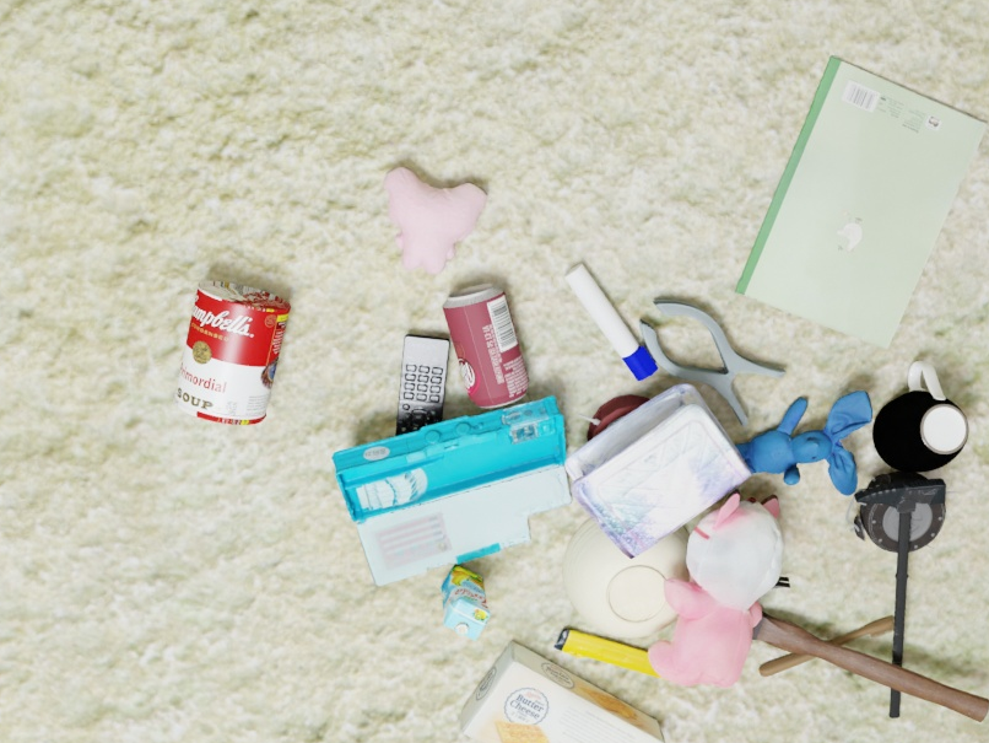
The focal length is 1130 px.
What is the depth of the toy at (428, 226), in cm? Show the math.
Opposite edges: (406, 167), (406, 268)
Actual size ≈ 9.8 cm
Apparent size = 268 - 167 = 101 px
Depth = focal length × actual size / apparent size = 1130 × 9.8 / 101 = 109.6 cm
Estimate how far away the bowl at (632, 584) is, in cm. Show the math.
Opposite edges: (561, 575), (687, 575)
Actual size ≈ 13.5 cm
Apparent size = 687 - 561 = 126 px
Depth = focal length × actual size / apparent size = 1130 × 13.5 / 126 = 121.1 cm
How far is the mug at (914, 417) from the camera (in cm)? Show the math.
Opposite edges: (909, 366), (963, 448)
Actual size ≈ 10.3 cm
Apparent size = √((963 - 909)² + (448 - 366)²) = 98 px
Depth = focal length × actual size / apparent size = 1130 × 10.3 / 98 = 118.8 cm
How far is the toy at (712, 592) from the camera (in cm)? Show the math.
Opposite edges: (754, 502), (680, 685)
Actual size ≈ 20.7 cm
Apparent size = √((754 - 680)² + (685 - 502)²) = 197 px
Depth = focal length × actual size / apparent size = 1130 × 20.7 / 197 = 118.7 cm
